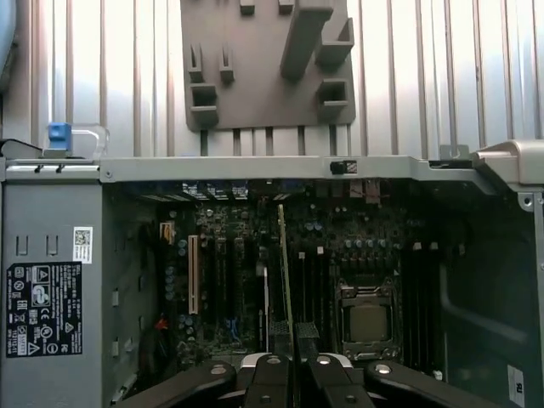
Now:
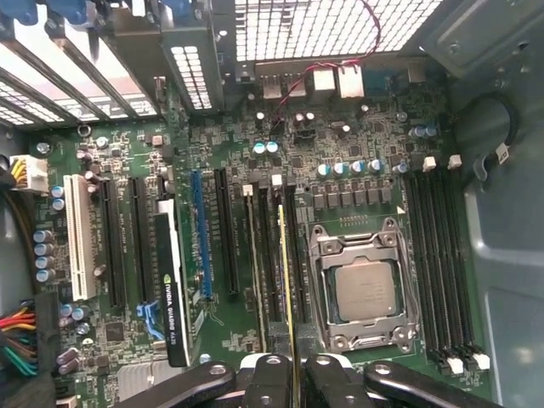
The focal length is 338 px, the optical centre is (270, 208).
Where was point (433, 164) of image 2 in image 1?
[419, 247]
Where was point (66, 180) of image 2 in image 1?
[190, 239]
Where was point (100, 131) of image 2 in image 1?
[208, 205]
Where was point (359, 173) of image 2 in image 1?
[371, 248]
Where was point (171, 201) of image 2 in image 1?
[265, 267]
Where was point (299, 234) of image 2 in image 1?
[329, 283]
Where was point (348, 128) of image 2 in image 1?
[367, 218]
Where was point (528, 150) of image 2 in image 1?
[475, 252]
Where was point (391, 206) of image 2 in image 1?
[390, 269]
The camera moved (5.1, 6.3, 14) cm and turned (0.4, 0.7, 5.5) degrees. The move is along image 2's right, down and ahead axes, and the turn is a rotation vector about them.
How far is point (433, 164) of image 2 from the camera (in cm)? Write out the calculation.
Match in image 1: (419, 247)
Lens distortion: small
Without the rotation = (419, 247) rotated by (-0.4, -0.7, -5.5) degrees = (417, 235)
Disparity in y = 235 - 164 = 71 px
Pixels from centre = 235 - 208 = 27 px
Depth = (focal length · move down - pixels from centre · move ahead) / disparity = (338 · 6.3 - 27 · 14) / 71 = (2129.4 - 378) / 71 = 1751.4 / 71 = 24.7 cm
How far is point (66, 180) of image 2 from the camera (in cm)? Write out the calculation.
Match in image 1: (190, 239)
Lens distortion: small
Without the rotation = (190, 239) rotated by (-0.4, -0.7, -5.5) degrees = (189, 249)
Disparity in x = 189 - 66 = 123 px
Pixels from centre = 189 - 270 = -81 px
Depth = (focal length · move right - pixels from centre · move ahead) / disparity = (338 · 5.1 - (-81) · 14) / 123 = (1723.8 - (-1134)) / 123 = 2857.8 / 123 = 23.2 cm
